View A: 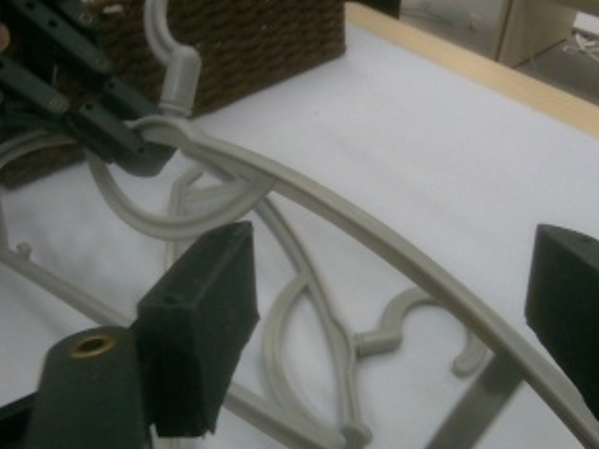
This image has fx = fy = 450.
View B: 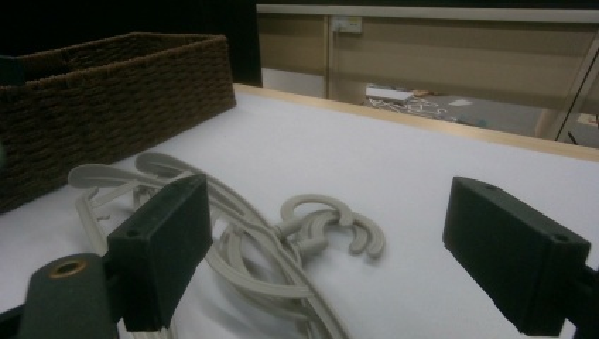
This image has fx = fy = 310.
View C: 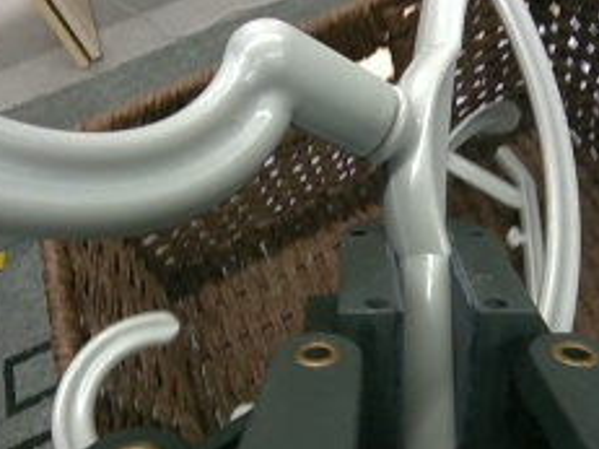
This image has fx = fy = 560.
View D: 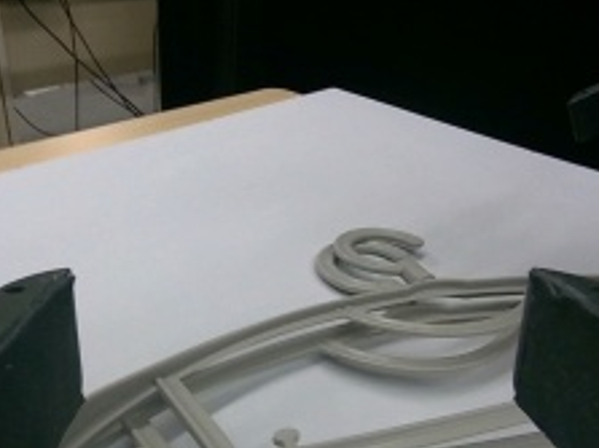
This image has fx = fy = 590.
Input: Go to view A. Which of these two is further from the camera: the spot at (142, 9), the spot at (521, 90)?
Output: spot at (521, 90)
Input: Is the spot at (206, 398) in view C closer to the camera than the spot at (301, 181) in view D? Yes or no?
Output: yes
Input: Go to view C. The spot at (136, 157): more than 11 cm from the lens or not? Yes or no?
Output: no
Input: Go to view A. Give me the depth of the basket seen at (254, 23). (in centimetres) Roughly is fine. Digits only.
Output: 44
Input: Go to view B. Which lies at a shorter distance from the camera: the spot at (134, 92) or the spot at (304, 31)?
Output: spot at (134, 92)
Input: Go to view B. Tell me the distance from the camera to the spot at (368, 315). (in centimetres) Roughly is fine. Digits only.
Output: 21
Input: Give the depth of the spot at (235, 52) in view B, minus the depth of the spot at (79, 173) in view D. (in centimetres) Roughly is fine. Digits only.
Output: 99
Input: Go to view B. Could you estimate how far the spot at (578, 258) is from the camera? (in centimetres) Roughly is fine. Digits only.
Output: 6
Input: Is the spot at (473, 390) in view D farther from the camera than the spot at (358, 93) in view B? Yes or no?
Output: no
